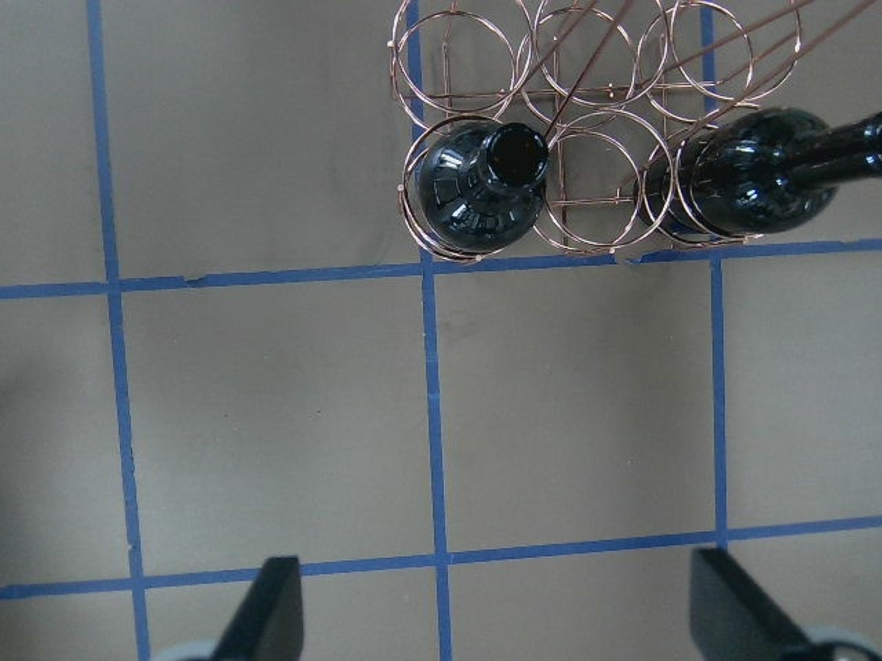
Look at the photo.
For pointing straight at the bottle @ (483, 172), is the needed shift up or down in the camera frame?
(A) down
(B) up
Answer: (B) up
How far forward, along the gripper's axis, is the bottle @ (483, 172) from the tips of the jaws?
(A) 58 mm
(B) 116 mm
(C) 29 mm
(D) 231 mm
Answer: (B) 116 mm
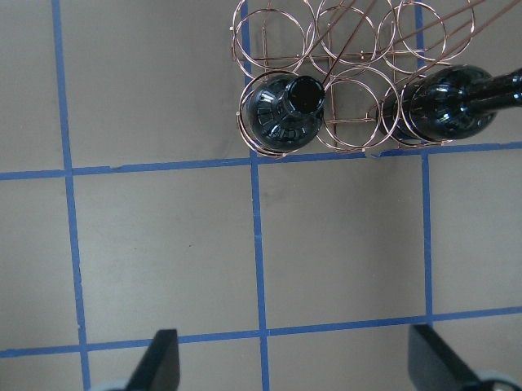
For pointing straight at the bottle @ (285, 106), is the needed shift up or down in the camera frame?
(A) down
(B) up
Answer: (B) up
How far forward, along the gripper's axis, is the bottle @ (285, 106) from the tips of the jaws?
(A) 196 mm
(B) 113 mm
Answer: (B) 113 mm
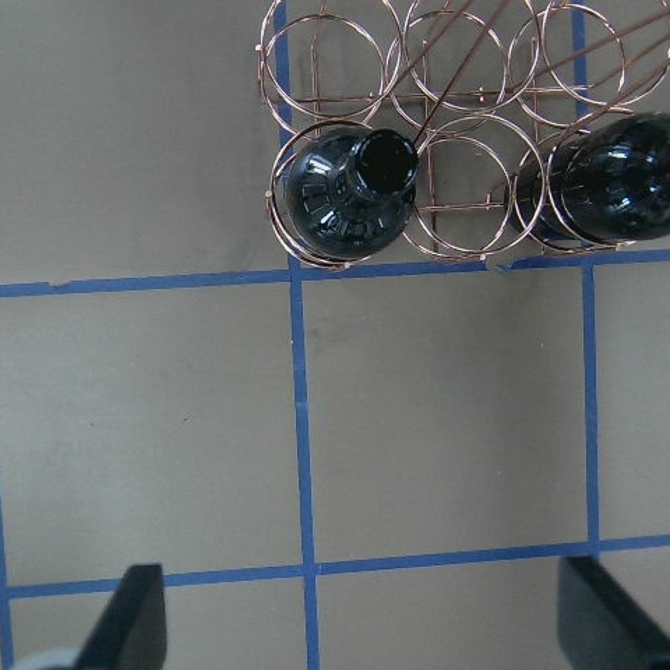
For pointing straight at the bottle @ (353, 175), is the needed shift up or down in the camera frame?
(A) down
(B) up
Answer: (B) up
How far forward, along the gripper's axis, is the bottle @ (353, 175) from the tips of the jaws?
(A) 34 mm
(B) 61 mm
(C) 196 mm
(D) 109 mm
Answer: (D) 109 mm
